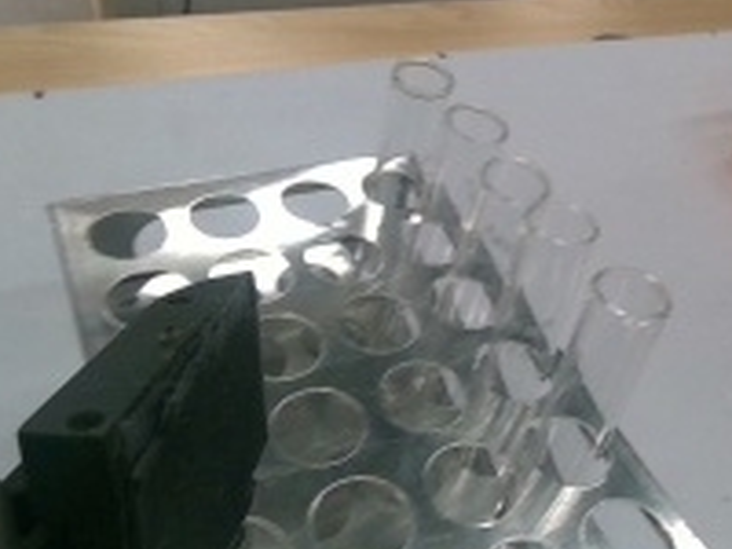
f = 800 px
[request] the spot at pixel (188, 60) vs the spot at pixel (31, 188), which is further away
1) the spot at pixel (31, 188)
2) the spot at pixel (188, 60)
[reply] 2
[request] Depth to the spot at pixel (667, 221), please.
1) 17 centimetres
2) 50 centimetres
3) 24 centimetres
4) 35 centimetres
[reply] 4
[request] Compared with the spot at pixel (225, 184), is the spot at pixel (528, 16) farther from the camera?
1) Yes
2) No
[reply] 1
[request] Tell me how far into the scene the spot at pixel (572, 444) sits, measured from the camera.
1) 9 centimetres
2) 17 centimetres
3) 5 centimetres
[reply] 2
